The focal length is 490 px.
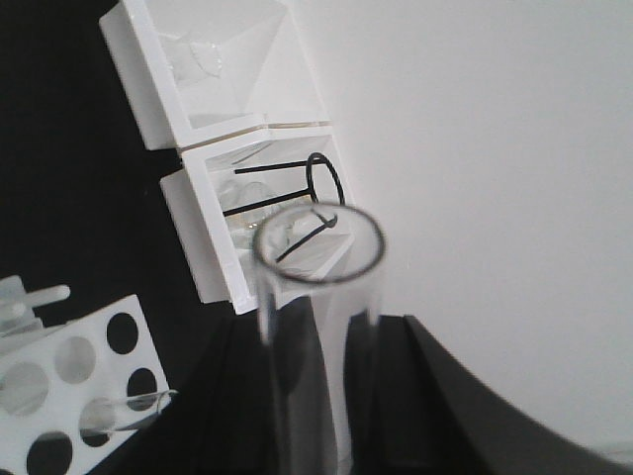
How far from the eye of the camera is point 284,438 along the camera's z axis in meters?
0.09

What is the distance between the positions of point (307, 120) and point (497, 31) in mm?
236

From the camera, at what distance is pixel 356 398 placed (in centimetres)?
9.1

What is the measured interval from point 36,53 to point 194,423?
1.270 feet

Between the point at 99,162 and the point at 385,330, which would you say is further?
the point at 99,162

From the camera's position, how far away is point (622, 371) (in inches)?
22.22

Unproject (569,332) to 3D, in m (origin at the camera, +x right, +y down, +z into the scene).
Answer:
(0.295, 0.128, 0.574)

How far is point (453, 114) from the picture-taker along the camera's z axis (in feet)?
1.85

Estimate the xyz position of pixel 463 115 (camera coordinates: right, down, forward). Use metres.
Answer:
(0.169, -0.121, 0.560)

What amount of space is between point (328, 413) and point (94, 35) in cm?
41.4

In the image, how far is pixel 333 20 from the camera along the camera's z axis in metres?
0.58

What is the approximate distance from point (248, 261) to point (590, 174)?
0.38 m

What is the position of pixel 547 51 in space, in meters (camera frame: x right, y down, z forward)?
(0.244, -0.179, 0.520)

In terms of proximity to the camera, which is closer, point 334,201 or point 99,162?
point 99,162

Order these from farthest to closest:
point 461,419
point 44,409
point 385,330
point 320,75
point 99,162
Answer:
point 320,75
point 99,162
point 44,409
point 385,330
point 461,419

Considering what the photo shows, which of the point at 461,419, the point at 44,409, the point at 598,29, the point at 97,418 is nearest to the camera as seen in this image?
the point at 461,419

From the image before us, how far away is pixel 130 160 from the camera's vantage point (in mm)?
421

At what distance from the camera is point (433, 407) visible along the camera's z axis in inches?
3.15

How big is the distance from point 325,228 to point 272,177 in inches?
3.69

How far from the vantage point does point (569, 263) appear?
21.99 inches

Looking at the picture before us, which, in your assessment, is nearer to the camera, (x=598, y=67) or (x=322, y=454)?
(x=322, y=454)

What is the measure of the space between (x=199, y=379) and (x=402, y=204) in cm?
53.5

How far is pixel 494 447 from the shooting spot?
64mm
